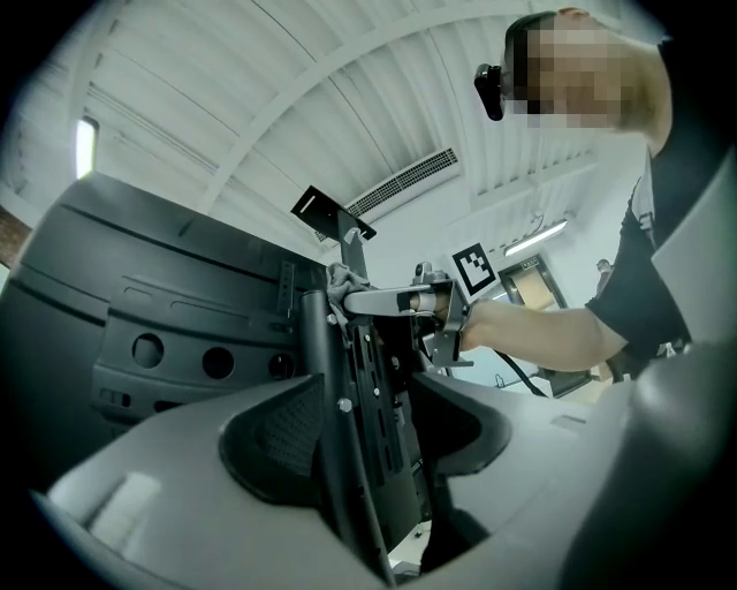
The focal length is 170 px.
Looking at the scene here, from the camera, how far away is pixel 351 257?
0.37m

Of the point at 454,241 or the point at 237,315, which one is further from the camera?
the point at 454,241

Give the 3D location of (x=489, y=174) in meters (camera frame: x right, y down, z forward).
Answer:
(1.342, -1.288, 1.464)

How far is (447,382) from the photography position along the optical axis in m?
0.07

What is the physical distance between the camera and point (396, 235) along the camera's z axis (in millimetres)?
1756

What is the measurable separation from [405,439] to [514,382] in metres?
3.54

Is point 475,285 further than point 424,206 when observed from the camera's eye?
No

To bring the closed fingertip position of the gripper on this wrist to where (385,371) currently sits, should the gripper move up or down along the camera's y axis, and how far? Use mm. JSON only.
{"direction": "down", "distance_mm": 91}

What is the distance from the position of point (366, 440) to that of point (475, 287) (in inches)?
9.80

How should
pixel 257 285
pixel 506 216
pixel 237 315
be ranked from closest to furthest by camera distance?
pixel 237 315 < pixel 257 285 < pixel 506 216

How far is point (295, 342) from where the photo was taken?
0.20m

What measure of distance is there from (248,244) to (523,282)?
419.7 centimetres

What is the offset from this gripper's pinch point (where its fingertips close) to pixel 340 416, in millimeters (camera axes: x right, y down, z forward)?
(-35, 68, 37)

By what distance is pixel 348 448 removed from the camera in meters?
0.14

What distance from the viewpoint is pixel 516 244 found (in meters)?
2.02

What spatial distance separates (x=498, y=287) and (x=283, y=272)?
4080mm

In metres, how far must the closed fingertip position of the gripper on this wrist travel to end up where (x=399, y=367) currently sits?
0.25

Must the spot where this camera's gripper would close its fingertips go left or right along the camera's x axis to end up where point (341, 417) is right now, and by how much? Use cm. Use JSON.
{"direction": "left", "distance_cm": 3.4}

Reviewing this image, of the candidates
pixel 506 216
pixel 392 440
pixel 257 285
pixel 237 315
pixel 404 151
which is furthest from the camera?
pixel 506 216

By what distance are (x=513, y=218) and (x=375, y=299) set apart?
318.0 centimetres

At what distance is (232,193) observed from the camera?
1203mm

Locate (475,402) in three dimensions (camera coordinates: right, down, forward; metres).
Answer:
(0.037, 0.039, 0.049)

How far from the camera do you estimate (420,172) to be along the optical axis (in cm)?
116.0

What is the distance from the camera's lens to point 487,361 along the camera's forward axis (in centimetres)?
275.3

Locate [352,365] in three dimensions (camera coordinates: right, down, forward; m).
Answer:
(-0.023, 0.114, 0.253)

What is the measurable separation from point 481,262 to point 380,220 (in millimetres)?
1486
